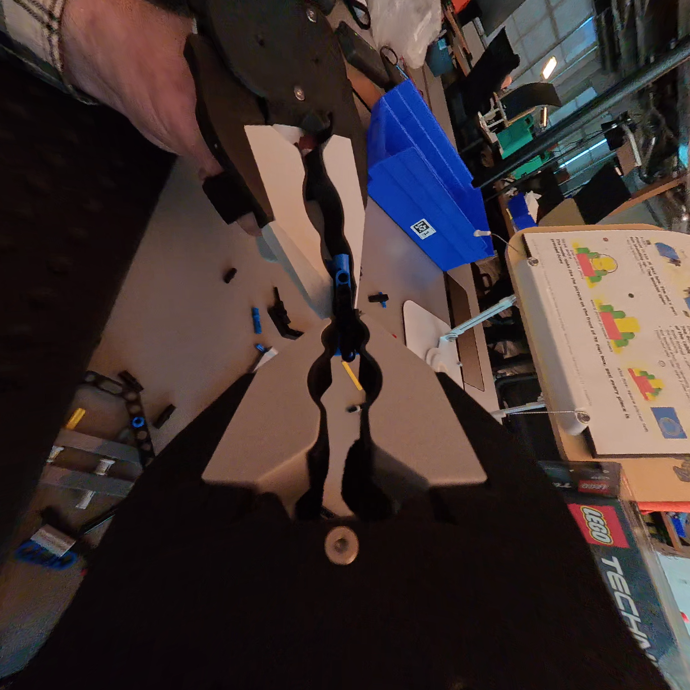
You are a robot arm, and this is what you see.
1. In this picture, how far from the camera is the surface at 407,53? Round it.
71 centimeters
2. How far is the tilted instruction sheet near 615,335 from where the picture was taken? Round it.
33 centimeters
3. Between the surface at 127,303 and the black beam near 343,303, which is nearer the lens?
the black beam near 343,303
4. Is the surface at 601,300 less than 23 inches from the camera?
yes
